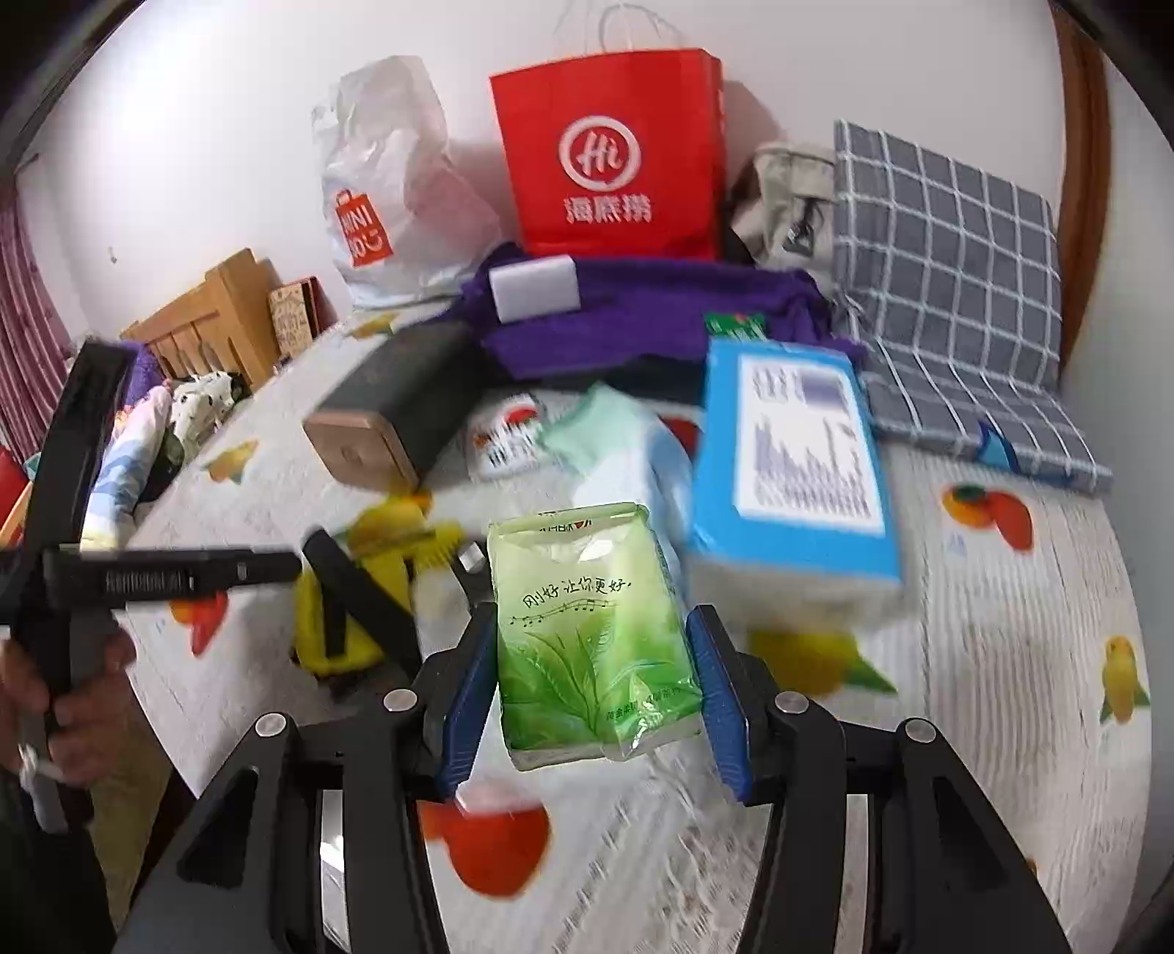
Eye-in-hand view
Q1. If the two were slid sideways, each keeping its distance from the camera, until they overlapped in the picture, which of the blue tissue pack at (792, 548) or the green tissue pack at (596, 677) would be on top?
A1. The green tissue pack

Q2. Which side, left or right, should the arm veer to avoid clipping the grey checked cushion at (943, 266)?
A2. Left

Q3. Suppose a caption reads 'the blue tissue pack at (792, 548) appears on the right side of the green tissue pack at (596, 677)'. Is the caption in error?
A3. No

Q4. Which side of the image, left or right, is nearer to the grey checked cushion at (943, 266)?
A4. Right

